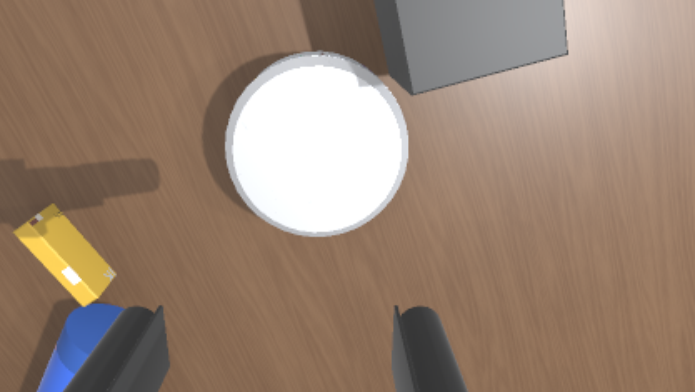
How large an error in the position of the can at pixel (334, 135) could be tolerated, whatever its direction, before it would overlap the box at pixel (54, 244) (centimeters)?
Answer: 9.5 centimeters
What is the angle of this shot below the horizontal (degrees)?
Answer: 72°
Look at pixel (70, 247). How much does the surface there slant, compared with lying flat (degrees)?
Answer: 90°
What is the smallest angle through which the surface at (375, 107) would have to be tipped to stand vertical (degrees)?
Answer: 89°
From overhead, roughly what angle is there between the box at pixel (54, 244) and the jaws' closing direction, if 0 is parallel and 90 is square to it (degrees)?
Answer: 57°
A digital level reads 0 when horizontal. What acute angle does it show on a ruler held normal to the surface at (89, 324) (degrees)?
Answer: 0°
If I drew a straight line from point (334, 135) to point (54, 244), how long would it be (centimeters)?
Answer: 15.2 centimeters
